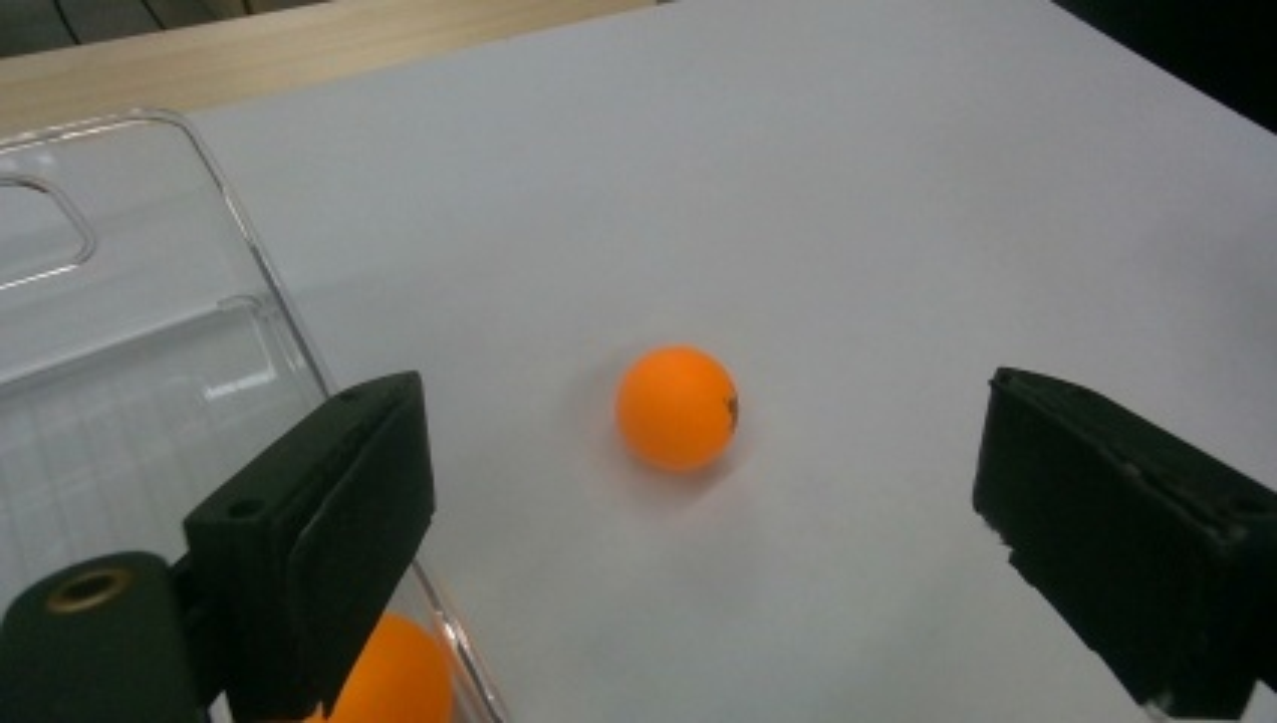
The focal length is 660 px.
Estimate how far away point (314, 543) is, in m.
0.064
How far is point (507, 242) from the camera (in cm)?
26.9
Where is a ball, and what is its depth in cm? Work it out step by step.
Position in the image: (679, 408)
Opposite edges: (676, 344), (676, 474)
Apparent size = 474 − 344 = 130 px
Physical size ≈ 4.1 cm
Depth = focal length × physical size ÷ apparent size = 660 × 4.1 ÷ 130 = 20.8 cm
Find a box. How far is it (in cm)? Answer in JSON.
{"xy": [257, 254], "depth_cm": 24.3}
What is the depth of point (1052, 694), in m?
0.203
